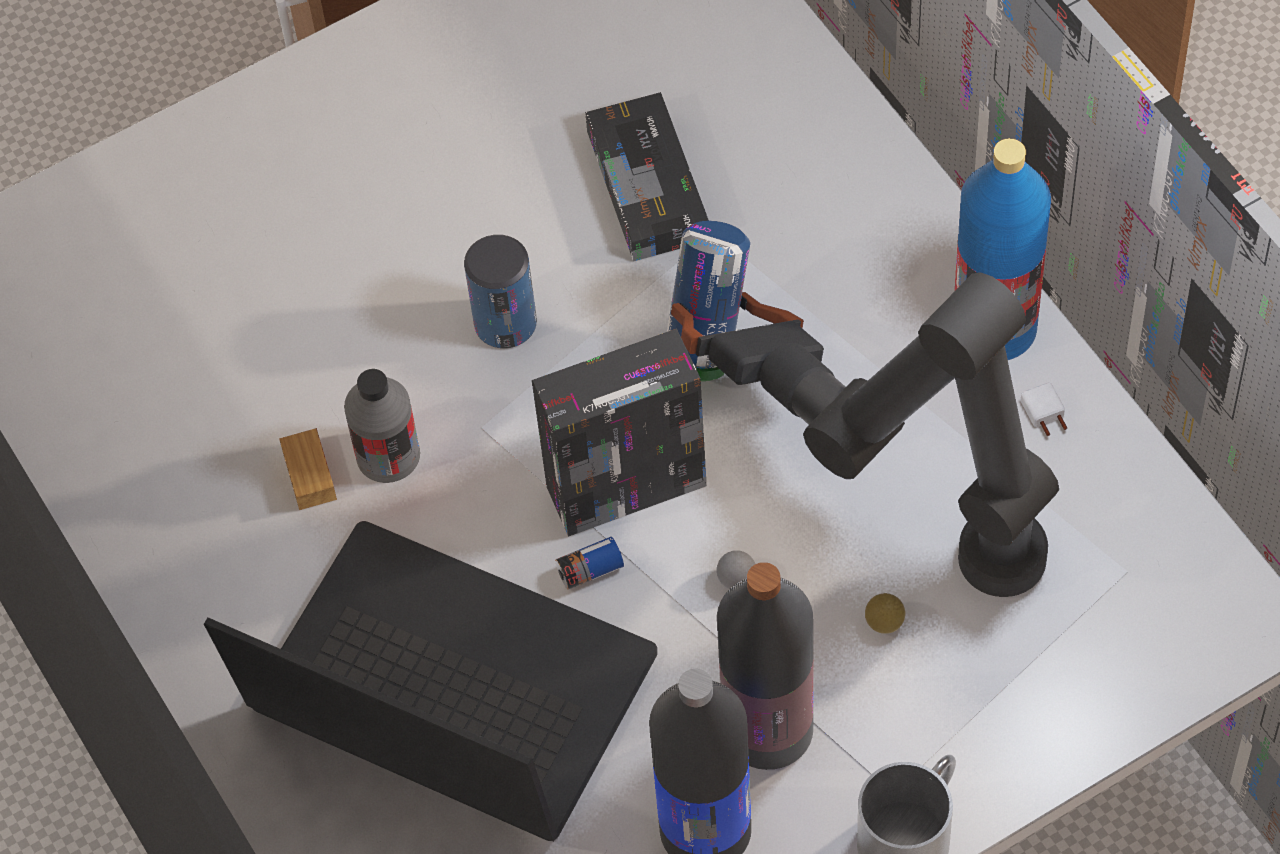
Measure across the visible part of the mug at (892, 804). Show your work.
True size ≈ 8.8 cm
Endpoints: (858, 804), (952, 804)
Size in the image = 952 - 858 = 94 px
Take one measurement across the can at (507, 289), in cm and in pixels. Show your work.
True size ≈ 6.5 cm
Endpoints: (469, 295), (532, 286)
Size in the image = √((532 - 469)² + (295 - 286)²) = 64 px
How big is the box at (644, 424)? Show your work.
True size ≈ 16.6 cm
Endpoints: (543, 460), (701, 404)
Size in the image = √((701 - 543)² + (460 - 404)²) = 168 px
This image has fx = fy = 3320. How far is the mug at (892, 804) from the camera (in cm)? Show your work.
Distance = focal length × true size / size in the image = 3320 × 8.8 / 94 = 310.8 cm
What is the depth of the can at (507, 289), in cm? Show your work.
Distance = focal length × true size / size in the image = 3320 × 6.5 / 64 = 337.2 cm
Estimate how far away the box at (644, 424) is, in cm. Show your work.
Distance = focal length × true size / size in the image = 3320 × 16.6 / 168 = 328.0 cm
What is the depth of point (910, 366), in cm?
304.3
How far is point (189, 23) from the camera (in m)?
4.595
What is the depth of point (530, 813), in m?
3.107
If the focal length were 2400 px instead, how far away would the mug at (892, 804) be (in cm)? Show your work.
Distance = focal length × true size / size in the image = 2400 × 8.8 / 94 = 224.7 cm
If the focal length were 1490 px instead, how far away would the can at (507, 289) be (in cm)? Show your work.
Distance = focal length × true size / size in the image = 1490 × 6.5 / 64 = 151.3 cm
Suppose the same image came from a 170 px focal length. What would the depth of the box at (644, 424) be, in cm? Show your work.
Distance = focal length × true size / size in the image = 170 × 16.6 / 168 = 16.8 cm
